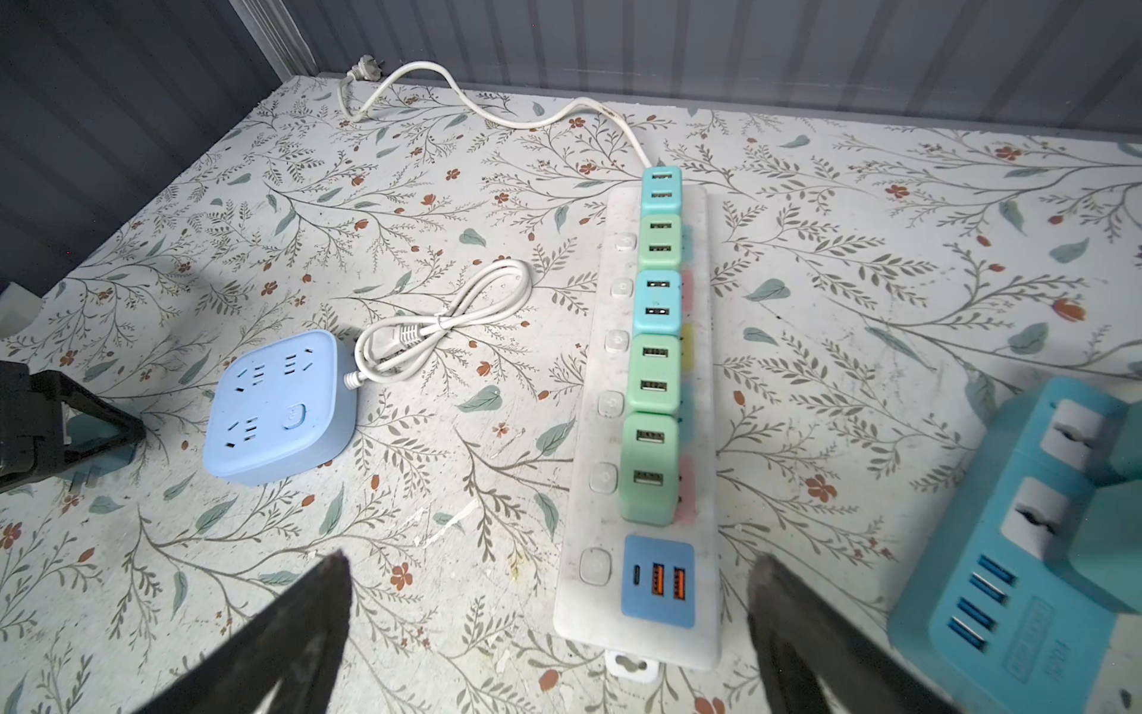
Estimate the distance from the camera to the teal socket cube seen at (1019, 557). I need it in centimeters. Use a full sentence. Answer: The distance from the camera to the teal socket cube seen at (1019, 557) comes out to 17.7 cm.
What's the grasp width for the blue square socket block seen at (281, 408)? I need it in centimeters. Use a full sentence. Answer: A gripper closing on the blue square socket block seen at (281, 408) needs an opening of about 10.3 cm.
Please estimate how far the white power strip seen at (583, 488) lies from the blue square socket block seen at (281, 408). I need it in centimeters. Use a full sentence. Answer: The distance separating the white power strip seen at (583, 488) and the blue square socket block seen at (281, 408) is roughly 22.2 cm.
